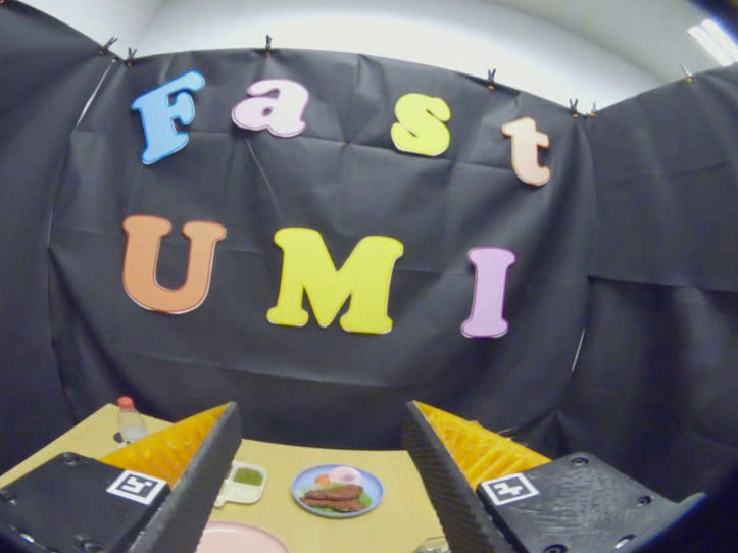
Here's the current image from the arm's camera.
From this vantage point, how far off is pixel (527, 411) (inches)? 38.0 inches from the camera.
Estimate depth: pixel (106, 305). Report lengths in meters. About 0.779 meters.
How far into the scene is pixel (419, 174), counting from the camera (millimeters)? It's roughly 956 millimeters from the lens.
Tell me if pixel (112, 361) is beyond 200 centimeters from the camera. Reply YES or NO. NO
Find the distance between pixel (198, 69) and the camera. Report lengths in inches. Its depth is about 33.0 inches.
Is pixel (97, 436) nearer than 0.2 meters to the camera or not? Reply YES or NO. NO
